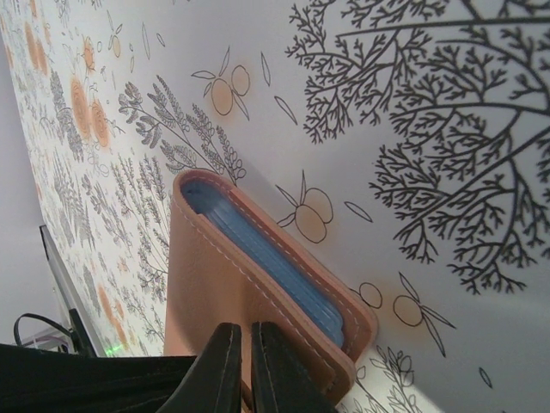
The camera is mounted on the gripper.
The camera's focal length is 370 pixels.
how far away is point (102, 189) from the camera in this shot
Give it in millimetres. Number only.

247

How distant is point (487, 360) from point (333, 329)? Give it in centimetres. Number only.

3

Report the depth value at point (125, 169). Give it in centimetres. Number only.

20

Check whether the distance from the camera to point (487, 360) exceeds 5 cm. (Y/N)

Y

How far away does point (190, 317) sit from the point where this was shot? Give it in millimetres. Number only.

122

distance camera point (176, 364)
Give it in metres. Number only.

0.11

